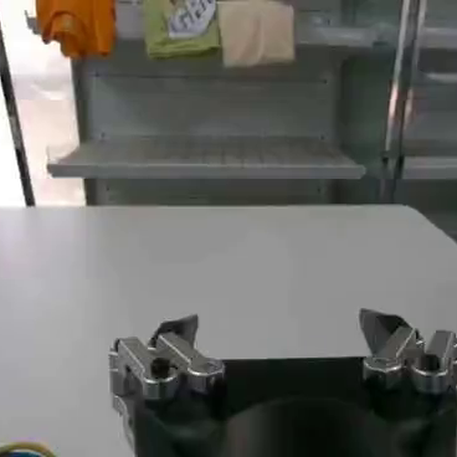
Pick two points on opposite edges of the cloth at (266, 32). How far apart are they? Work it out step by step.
True size: about 18.6 cm
Edges: (222, 34), (294, 31)
Size in pixels = sqrt((294 - 222)^2 + (34 - 31)^2) = 72 px
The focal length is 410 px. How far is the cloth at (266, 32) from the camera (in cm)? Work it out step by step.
Distance = focal length * true size / size in pixels = 410 * 18.6 / 72 = 105.9 cm
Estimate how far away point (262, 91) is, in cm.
146.6
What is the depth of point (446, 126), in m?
1.577
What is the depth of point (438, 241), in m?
0.559
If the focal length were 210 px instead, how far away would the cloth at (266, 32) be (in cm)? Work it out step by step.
Distance = focal length * true size / size in pixels = 210 * 18.6 / 72 = 54.3 cm
